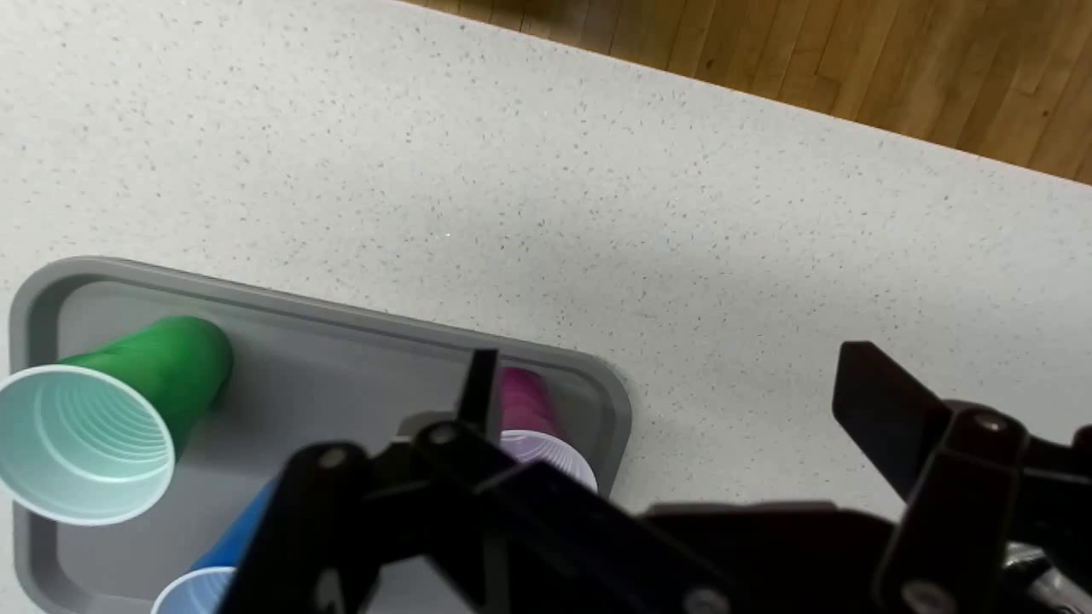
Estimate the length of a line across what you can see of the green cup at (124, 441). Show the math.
Real span ≈ 8.6 cm
Edges: (92, 351), (149, 507)
Span in the image = √((149 - 92)² + (507 - 351)²) = 166 px
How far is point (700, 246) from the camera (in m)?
0.430
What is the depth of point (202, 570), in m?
0.343
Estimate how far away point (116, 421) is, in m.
0.377
